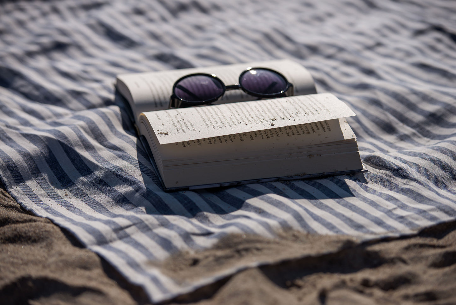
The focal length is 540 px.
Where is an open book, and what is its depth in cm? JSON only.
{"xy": [240, 131], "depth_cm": 53.4}
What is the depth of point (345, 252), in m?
0.47
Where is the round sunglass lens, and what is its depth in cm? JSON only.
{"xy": [198, 88], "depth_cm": 63.0}
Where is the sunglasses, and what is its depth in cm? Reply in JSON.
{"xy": [216, 87], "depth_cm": 63.8}
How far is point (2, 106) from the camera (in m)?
0.67
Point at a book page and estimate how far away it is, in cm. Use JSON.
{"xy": [245, 117], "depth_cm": 55.4}
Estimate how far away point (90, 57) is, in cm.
82.3
